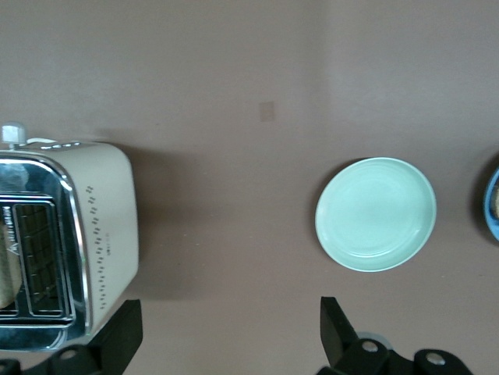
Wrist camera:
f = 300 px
the toaster is the destination; in depth from the camera, the blue plate seen at (376, 211) goes closer
Relative to the blue plate seen at (376, 211), the toaster is on the left in the image.
